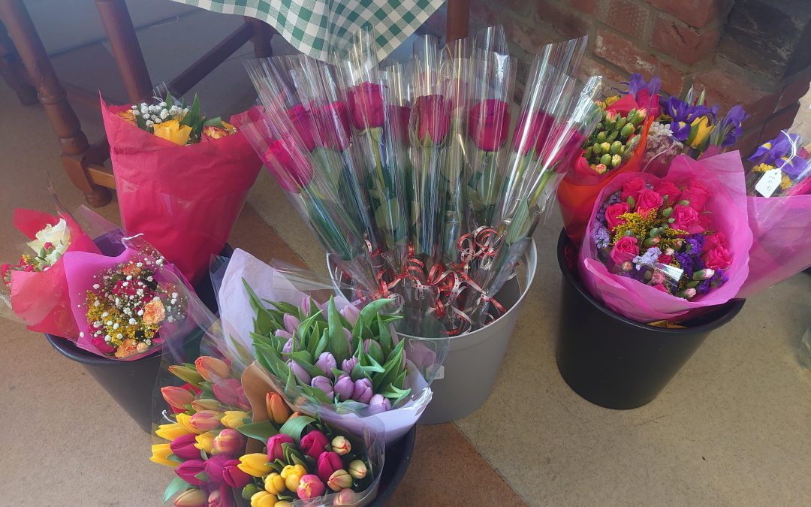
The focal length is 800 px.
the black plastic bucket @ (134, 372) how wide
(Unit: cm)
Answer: around 27.0 cm
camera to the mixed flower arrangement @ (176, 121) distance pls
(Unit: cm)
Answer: around 121.5 cm
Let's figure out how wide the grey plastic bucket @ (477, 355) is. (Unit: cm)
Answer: around 30.8 cm
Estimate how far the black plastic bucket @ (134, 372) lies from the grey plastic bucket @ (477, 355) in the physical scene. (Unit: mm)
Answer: around 492 mm
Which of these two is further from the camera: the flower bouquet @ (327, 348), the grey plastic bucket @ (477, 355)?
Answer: the grey plastic bucket
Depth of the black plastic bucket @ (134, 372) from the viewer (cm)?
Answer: around 114.3 cm
